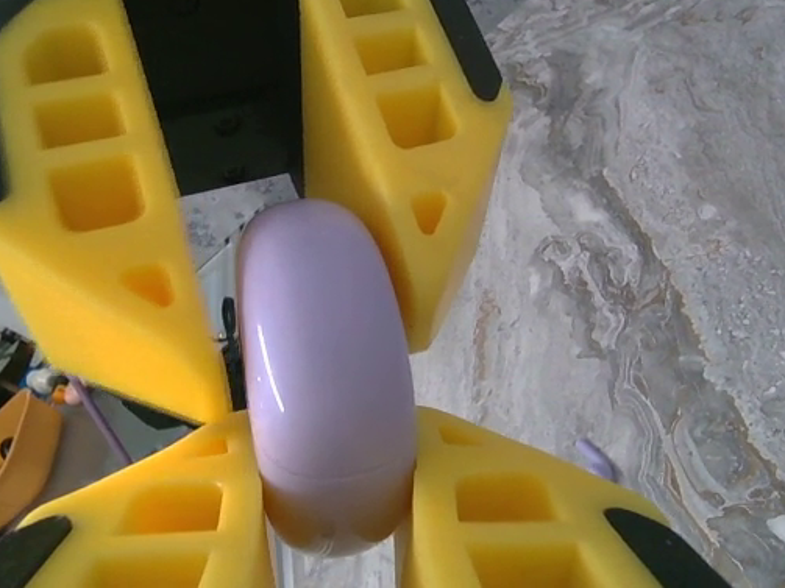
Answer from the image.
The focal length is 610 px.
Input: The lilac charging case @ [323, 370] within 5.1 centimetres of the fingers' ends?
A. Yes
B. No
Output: A
